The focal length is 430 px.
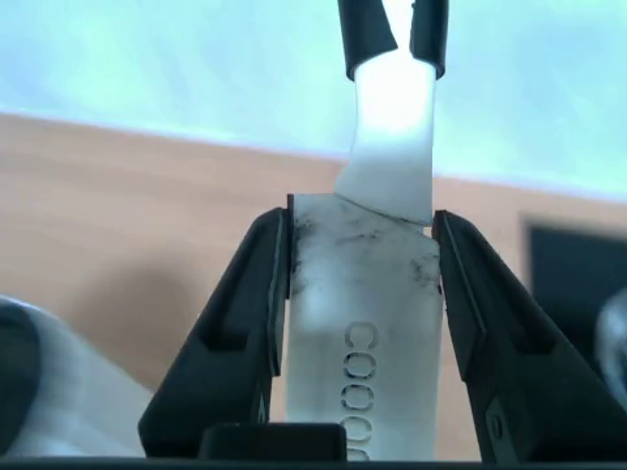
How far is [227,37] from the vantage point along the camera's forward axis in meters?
0.510

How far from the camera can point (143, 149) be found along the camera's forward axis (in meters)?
0.696

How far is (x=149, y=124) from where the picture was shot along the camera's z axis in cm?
67.9

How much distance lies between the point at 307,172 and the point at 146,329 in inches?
11.46

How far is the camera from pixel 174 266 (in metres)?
0.534

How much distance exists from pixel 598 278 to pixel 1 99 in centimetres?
95.8

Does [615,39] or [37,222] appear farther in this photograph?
[37,222]

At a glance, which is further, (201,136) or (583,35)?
(201,136)

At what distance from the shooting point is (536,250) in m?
0.493

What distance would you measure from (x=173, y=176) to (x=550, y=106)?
1.661ft

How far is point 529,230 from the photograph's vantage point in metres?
0.511

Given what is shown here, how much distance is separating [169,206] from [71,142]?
0.880 feet

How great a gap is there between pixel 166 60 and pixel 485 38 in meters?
0.399

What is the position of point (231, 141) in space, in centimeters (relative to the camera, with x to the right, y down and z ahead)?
(-12.2, -14.1, 64.5)

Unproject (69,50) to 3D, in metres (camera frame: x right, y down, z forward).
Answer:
(-0.344, -0.262, 0.610)

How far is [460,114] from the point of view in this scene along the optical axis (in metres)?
0.487

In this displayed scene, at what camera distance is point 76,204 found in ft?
2.064

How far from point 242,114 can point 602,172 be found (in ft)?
1.525

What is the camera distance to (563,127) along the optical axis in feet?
1.498

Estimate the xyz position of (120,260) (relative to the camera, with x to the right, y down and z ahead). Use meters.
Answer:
(-0.244, 0.032, 0.549)
